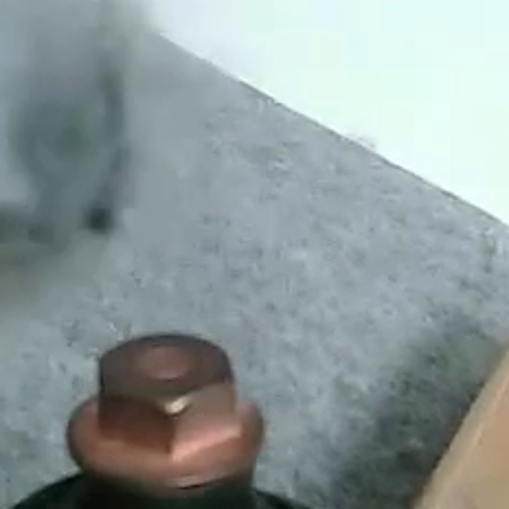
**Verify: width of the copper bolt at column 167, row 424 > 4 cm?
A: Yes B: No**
B: No

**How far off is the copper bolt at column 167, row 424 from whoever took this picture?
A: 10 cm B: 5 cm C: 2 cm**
A: 10 cm

